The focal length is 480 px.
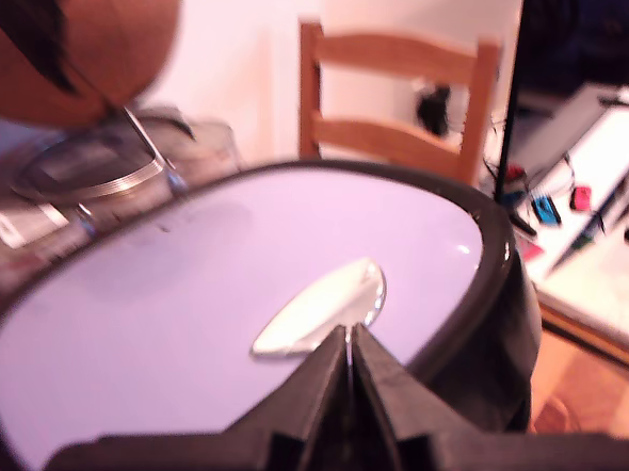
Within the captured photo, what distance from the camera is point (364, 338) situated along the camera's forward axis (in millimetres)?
120

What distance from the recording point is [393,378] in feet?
0.321

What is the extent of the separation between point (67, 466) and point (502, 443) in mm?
49

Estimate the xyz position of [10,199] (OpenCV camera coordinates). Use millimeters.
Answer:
(-293, -35, 476)

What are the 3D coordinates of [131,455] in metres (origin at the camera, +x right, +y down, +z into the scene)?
(-0.021, 0.025, 0.057)

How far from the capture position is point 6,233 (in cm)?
43.9

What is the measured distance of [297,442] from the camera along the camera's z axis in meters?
0.072

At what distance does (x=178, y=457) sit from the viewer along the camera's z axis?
56mm

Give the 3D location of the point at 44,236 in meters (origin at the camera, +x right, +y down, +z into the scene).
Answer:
(-0.239, 0.000, 0.438)

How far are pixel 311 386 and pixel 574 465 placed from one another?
5.3 cm

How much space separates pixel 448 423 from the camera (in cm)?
8.1

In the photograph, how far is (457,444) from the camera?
0.181 ft

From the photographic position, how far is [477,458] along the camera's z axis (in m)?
0.053

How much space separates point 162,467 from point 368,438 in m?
0.058

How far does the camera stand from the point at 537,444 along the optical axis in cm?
5.4
